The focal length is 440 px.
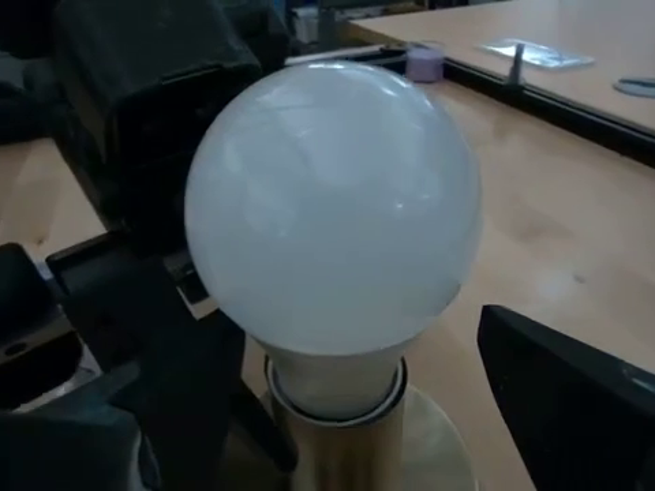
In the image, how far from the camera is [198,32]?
119mm

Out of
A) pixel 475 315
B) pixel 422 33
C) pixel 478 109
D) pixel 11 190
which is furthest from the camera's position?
pixel 422 33

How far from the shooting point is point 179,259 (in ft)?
0.53

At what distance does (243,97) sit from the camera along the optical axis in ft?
0.27

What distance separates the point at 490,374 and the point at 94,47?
0.13 m

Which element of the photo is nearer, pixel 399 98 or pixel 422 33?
pixel 399 98

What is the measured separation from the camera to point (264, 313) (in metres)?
0.08

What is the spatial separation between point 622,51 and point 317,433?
0.78 metres

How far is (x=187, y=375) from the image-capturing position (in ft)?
0.24

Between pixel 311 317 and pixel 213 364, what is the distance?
0.02m

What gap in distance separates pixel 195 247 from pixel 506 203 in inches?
11.90

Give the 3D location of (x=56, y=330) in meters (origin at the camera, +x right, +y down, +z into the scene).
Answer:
(-0.087, 0.027, 0.139)

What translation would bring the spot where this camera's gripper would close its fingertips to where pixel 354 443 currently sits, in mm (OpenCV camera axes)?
(-1, 34, 9)

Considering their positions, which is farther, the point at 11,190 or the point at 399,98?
the point at 11,190

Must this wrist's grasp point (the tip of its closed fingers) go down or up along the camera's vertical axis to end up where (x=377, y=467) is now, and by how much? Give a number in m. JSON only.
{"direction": "down", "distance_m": 0.046}

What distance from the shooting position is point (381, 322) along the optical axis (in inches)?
3.13

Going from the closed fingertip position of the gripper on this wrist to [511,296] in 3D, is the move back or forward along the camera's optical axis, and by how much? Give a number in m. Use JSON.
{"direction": "forward", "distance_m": 0.148}

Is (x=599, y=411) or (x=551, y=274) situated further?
(x=551, y=274)

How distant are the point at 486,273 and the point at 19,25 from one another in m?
0.26

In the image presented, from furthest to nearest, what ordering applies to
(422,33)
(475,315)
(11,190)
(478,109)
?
(422,33)
(478,109)
(11,190)
(475,315)

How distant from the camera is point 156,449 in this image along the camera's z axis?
0.06 metres

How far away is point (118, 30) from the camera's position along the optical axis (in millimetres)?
113

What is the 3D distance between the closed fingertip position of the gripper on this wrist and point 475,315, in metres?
0.16

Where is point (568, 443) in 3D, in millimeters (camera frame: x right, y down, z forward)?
(40, 33, 74)

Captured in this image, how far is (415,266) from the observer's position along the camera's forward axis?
0.252ft

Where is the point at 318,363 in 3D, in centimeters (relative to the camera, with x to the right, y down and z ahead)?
(-0.2, 2.3, 8.7)

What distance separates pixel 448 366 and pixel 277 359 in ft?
0.48
